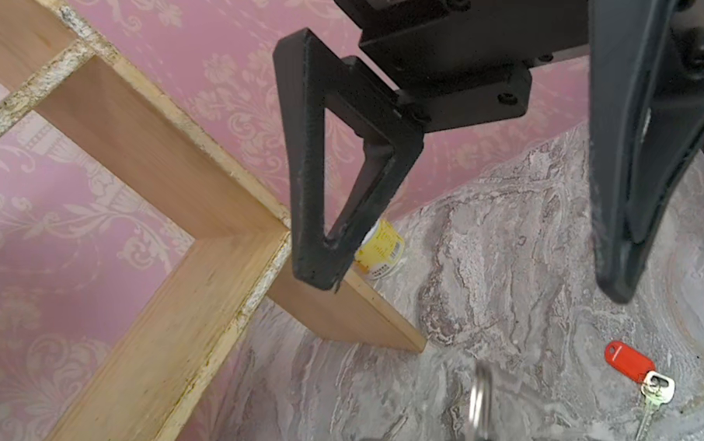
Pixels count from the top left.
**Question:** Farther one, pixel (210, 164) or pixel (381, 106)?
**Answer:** pixel (210, 164)

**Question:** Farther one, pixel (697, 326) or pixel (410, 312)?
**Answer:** pixel (410, 312)

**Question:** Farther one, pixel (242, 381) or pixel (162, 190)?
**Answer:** pixel (242, 381)

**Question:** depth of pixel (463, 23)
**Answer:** 6.3 inches

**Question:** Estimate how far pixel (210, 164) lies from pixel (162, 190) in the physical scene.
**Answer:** 5.3 inches

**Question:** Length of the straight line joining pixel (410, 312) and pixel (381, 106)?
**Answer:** 19.5 inches

